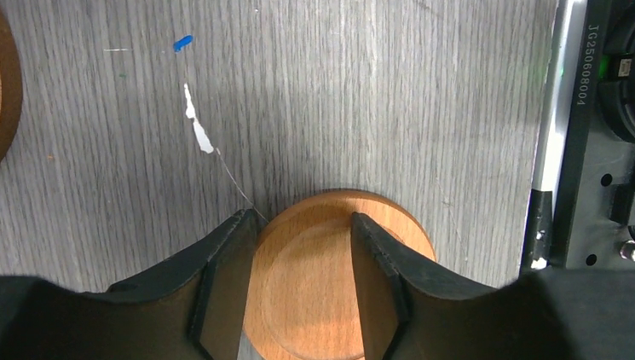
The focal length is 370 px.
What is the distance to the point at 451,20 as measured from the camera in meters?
0.150

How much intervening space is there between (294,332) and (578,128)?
0.157 m

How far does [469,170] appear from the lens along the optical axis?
169 millimetres

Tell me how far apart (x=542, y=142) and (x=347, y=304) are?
11.7 cm

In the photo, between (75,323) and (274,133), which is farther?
(274,133)

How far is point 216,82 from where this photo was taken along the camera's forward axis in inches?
5.37

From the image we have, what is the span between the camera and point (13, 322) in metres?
0.032

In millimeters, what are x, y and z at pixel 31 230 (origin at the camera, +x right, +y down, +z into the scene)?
(-108, 19, 135)

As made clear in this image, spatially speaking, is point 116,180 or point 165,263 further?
point 116,180

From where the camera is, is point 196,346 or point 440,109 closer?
point 196,346

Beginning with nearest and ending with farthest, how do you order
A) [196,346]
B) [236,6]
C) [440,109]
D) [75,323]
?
[75,323]
[196,346]
[236,6]
[440,109]

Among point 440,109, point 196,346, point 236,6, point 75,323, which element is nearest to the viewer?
point 75,323

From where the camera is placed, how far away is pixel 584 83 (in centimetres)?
16.4

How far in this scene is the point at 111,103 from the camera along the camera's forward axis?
5.13 inches

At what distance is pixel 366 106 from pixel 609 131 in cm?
11.2

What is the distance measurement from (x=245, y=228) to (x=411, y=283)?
0.229ft

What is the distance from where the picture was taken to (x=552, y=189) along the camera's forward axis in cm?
17.9

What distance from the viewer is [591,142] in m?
0.166

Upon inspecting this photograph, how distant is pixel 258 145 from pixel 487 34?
10.7 cm

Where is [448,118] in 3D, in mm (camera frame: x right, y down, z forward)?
(57, -27, 160)

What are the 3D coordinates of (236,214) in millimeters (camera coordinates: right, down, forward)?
(-30, 13, 137)

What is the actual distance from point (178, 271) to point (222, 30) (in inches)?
3.56

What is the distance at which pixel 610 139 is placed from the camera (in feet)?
0.550
